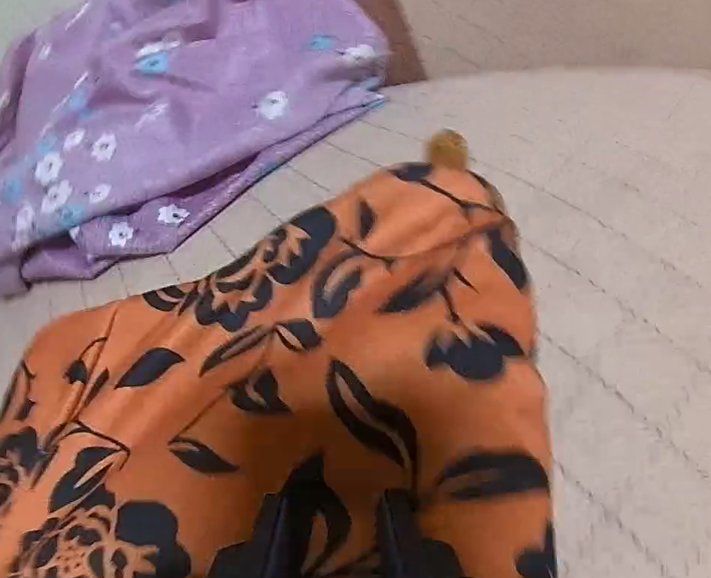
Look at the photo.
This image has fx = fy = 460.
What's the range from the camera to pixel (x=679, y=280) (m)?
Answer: approx. 0.143m
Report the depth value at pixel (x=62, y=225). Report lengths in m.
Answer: approx. 0.311m
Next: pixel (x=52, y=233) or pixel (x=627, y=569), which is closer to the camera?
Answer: pixel (x=627, y=569)
